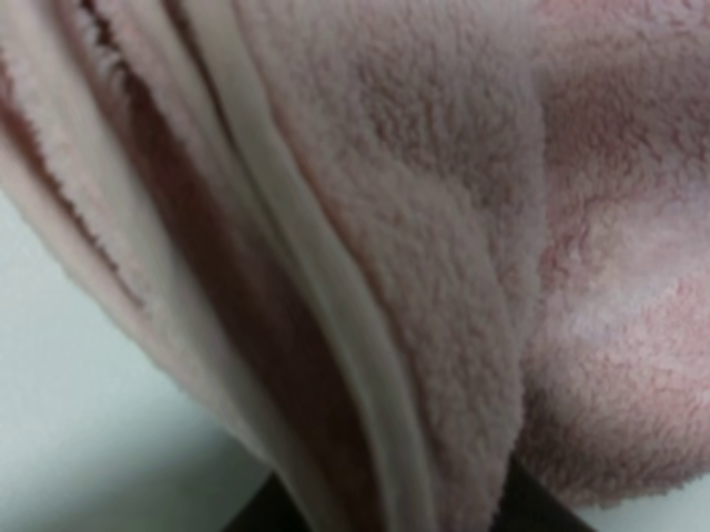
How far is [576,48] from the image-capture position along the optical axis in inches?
4.60

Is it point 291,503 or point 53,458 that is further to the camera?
point 53,458

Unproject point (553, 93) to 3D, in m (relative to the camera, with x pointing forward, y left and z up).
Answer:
(0.117, -0.033, 0.031)

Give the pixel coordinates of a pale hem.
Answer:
(332, 321)

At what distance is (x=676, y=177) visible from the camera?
12.0 cm

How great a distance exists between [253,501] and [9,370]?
0.154 feet

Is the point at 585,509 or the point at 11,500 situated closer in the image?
the point at 11,500

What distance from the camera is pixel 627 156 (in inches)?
4.71

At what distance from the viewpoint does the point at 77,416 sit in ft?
0.359

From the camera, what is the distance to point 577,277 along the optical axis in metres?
0.119

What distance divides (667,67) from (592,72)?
0.014 m

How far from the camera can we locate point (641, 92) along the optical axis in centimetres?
12.0

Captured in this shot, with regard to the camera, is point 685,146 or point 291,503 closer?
point 291,503

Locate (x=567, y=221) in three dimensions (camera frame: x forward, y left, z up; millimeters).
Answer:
(119, -36, 9)

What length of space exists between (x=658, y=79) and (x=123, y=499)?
0.117 meters

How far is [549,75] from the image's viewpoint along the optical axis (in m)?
0.116

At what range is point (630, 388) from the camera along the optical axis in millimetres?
127
